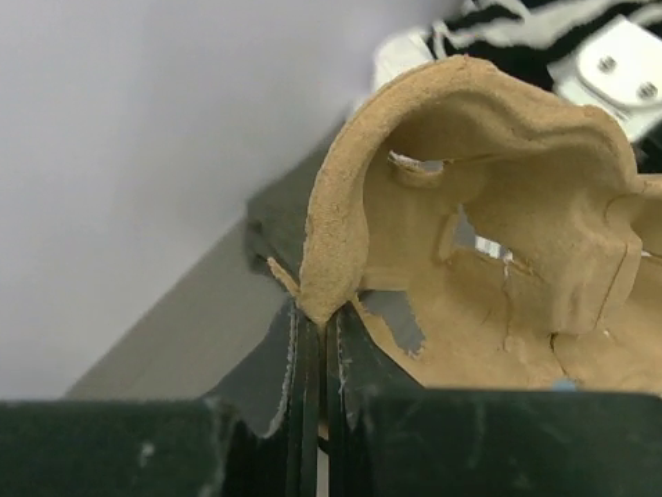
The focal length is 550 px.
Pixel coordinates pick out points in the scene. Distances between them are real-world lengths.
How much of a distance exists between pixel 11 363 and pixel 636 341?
713 millimetres

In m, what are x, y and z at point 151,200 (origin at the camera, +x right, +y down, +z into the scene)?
(-0.233, -0.063, 0.706)

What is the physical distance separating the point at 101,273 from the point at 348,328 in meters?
0.668

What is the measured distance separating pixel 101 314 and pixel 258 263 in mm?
224

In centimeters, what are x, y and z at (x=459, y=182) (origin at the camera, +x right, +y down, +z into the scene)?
(4.0, -2.1, 16.9)

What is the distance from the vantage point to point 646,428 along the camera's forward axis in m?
0.033

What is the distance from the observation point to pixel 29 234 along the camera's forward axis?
610mm

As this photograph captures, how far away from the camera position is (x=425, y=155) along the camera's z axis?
0.496 ft

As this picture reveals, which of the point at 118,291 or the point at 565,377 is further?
the point at 118,291

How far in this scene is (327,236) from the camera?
0.397ft

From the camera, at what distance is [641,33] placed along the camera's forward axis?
8.62 inches

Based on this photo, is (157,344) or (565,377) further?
(157,344)

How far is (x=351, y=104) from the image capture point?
0.886 m

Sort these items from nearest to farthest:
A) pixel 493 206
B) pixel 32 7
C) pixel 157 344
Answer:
pixel 493 206 → pixel 32 7 → pixel 157 344

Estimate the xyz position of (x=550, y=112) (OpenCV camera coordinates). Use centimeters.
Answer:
(5.4, -3.3, 13.3)

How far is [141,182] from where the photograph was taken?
0.680 m

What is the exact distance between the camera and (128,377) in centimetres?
75.5

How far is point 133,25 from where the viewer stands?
0.571m

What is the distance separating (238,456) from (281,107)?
0.779 meters

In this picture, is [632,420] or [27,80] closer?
[632,420]

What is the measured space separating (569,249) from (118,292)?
690 millimetres

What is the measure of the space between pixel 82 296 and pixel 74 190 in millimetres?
158

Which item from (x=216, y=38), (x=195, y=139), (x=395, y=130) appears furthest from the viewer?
(x=195, y=139)
